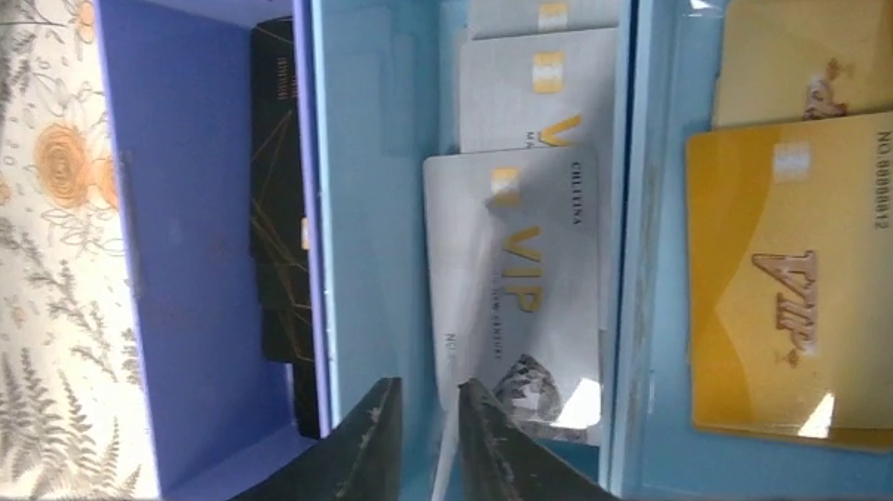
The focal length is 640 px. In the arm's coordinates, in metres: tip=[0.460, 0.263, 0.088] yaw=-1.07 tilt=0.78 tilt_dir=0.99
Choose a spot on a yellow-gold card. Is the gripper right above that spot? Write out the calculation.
Yellow-gold card: at (798, 184)
Going straight down, the gripper lands at: (511, 330)
Error right in the image: about 0.077 m
Error up in the image: about 0.045 m
Image right, in the arm's axes = (cos(yaw), sin(yaw)) = (cos(-1.07), sin(-1.07)) = (0.480, -0.877)
Image up, in the arm's axes = (-sin(yaw), cos(yaw)) = (0.877, 0.480)
Move = error right * image right + error up * image up = 0.077 * (0.480, -0.877) + 0.045 * (0.877, 0.480) = (0.076, -0.046) m
Goal = tip + move = (0.460, 0.263) + (0.076, -0.046) = (0.536, 0.217) m
Length of the move = sqrt(0.076^2 + (-0.046)^2) = 0.089 m
Lined up (within 0.02 m)? 0.089 >= 0.02, so no
